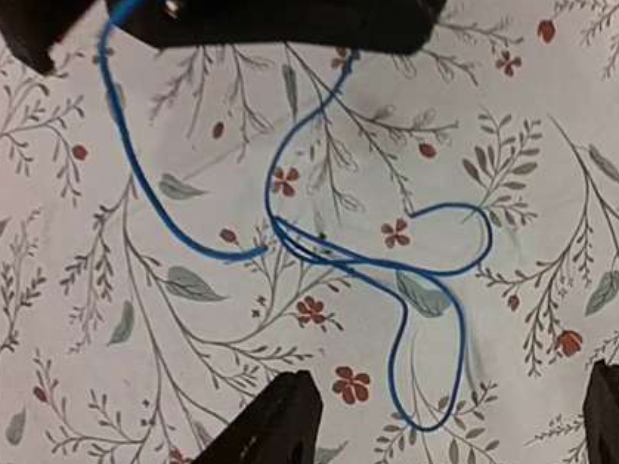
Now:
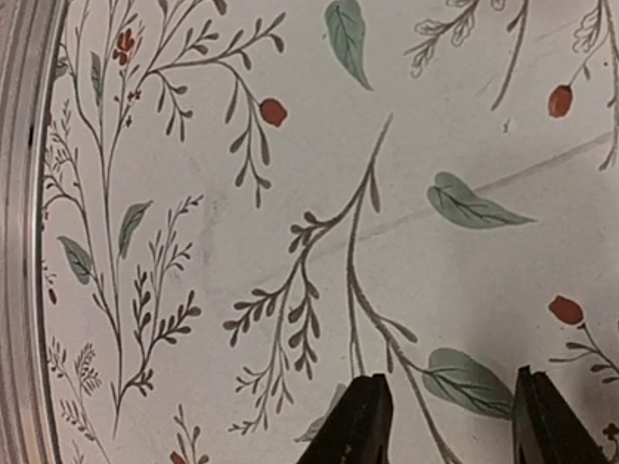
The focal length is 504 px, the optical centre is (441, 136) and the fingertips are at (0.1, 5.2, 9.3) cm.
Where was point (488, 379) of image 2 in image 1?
[197, 280]
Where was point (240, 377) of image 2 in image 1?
[71, 314]
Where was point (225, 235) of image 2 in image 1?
[57, 228]
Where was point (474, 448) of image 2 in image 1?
[197, 323]
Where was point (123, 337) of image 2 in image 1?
out of view
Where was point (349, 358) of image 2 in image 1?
[128, 284]
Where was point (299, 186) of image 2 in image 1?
[96, 192]
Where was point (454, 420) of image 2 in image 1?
[184, 308]
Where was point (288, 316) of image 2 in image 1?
[95, 267]
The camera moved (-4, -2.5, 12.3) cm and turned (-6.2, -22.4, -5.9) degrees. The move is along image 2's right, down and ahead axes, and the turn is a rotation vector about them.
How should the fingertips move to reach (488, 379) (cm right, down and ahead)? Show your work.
In image 1: (197, 280)
Lens distortion: large, but it mostly cancels out here
With the camera's turn undone = (197, 280) rotated by (6.2, 22.4, 5.9) degrees = (404, 198)
Disparity in y = 198 − 379 = -181 px
Pixels from centre = 198 − 136 = 62 px
Depth = (focal length × move down − pixels from centre × move ahead) / disparity = (504 × (-2.5) − 62 × 12.3) / (-181) = (-1260 − 762.6) / (-181) = -2022.6 / (-181) = 11.2 cm
Right of the camera ≈ 1.1 cm
Down from the camera ≈ 5.9 cm
From the fingertips = (right, down, depth) − fingertips = (1.1, 5.9, 11.2) − (0.1, 5.2, 9.3) = (1.0, 0.7, 1.9) cm
Between the fingers? maybe
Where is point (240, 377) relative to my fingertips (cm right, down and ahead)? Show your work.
In image 1: (71, 314)
Lens distortion: large, but it mostly cancels out here
With the camera's turn undone = (71, 314) rotated by (6.2, 22.4, 5.9) degrees = (312, 207)
Disparity in y = 207 − 377 = -170 px
Pixels from centre = 207 − 136 = 71 px
Depth = (focal length × move down − pixels from centre × move ahead) / disparity = (504 × (-2.5) − 71 × 12.3) / (-170) = (-1260 − 873.3) / (-170) = -2133.3 / (-170) = 12.5 cm
Right of the camera ≈ -5.8 cm
Down from the camera ≈ 6.9 cm
From the fingertips = (right, down, depth) − fingertips = (-5.8, 6.9, 12.5) − (0.1, 5.2, 9.3) = (-5.9, 1.7, 3.2) cm
Between the fingers? no
